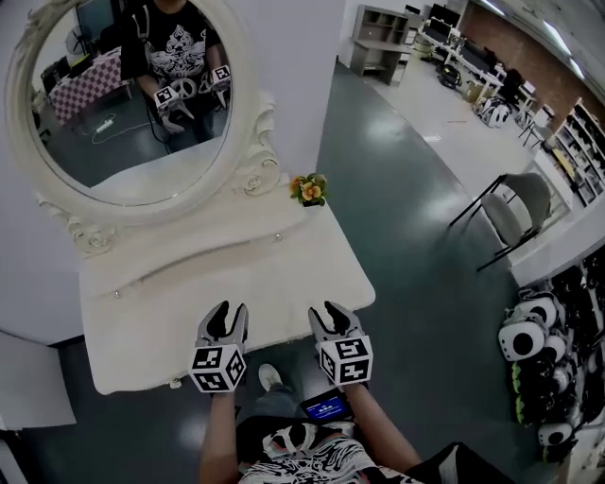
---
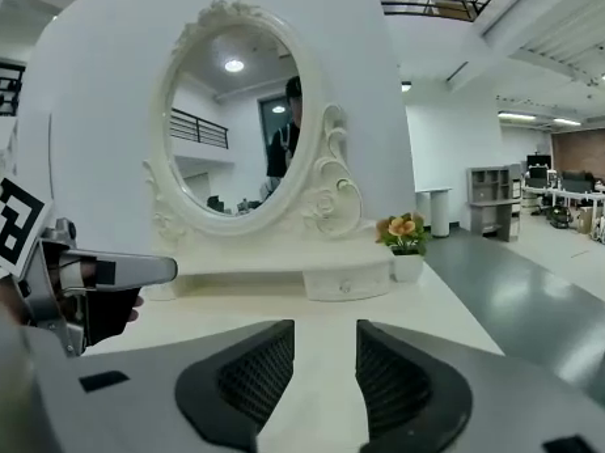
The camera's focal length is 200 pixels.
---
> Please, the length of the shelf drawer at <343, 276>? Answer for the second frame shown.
172 mm
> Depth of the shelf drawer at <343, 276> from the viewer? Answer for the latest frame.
364 mm
